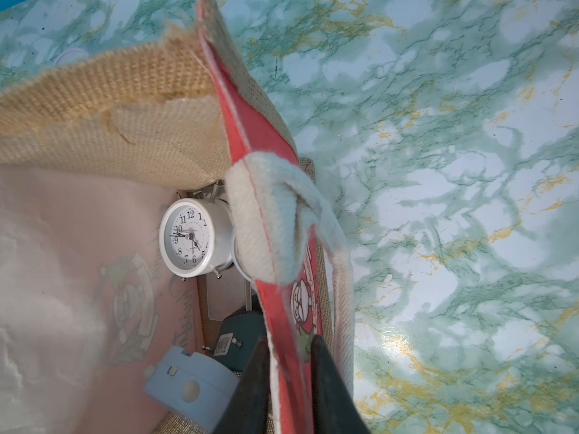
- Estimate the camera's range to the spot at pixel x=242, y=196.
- 71 millimetres.
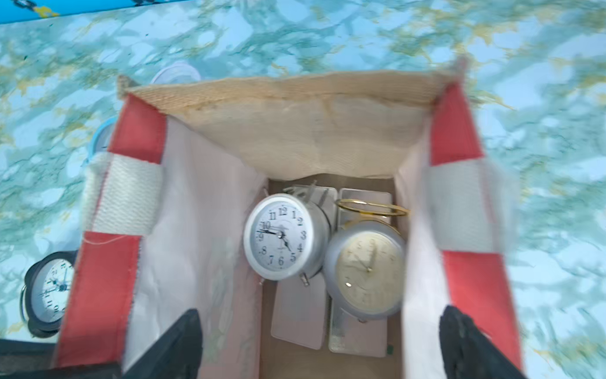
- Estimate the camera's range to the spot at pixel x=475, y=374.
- 78 millimetres.
